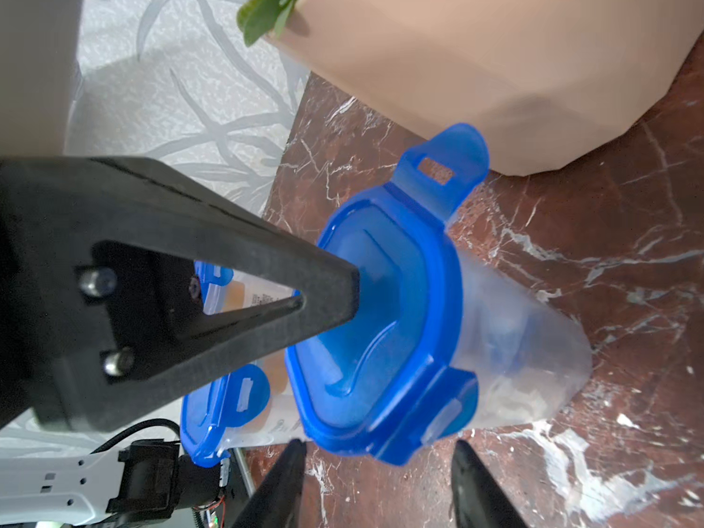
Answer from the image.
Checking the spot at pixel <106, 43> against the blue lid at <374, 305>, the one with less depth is the blue lid at <374, 305>.
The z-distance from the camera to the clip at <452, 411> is 0.09 meters.
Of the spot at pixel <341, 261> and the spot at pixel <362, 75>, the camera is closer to the spot at pixel <341, 261>.
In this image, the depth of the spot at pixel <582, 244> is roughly 0.19 meters.
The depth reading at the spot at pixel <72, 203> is 0.07 meters.
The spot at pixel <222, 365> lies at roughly 0.09 meters from the camera.
